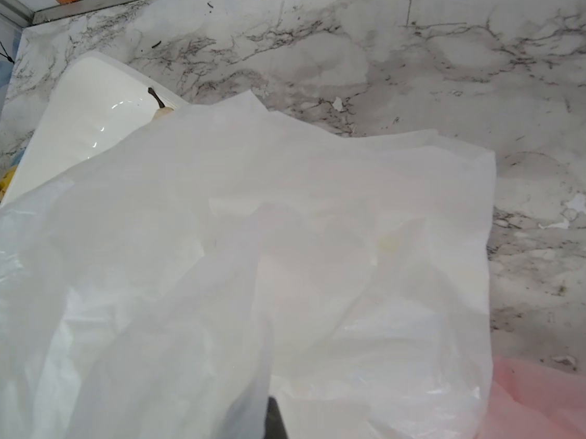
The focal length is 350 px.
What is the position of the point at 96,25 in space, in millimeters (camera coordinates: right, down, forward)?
(-287, -265, 474)

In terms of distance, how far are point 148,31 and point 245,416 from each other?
47.5cm

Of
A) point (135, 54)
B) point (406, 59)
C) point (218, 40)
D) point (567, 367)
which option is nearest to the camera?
point (567, 367)

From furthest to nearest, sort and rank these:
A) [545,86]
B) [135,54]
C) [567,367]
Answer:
1. [135,54]
2. [545,86]
3. [567,367]

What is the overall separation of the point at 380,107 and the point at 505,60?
0.290 ft

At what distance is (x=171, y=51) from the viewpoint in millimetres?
408

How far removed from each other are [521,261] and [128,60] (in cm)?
46.6

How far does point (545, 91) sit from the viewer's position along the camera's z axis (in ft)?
0.885

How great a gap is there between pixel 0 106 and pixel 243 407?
76.2 cm

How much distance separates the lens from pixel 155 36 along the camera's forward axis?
1.389 ft

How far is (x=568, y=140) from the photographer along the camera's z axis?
0.260 metres

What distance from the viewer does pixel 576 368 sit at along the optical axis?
238 millimetres

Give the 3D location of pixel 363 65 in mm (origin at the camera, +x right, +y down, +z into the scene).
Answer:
(59, -126, 320)

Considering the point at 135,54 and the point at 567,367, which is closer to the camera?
the point at 567,367

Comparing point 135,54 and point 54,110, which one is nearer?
point 54,110

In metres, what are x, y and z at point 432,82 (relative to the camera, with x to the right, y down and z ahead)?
(0.108, -0.102, 0.297)

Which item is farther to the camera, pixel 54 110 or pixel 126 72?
pixel 54 110

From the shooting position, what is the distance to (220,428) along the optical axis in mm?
117

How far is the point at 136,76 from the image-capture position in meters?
0.320

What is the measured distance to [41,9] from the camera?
56.4 centimetres

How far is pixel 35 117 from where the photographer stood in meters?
0.493

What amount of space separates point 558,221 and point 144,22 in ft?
1.559

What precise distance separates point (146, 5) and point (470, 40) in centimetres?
38.5
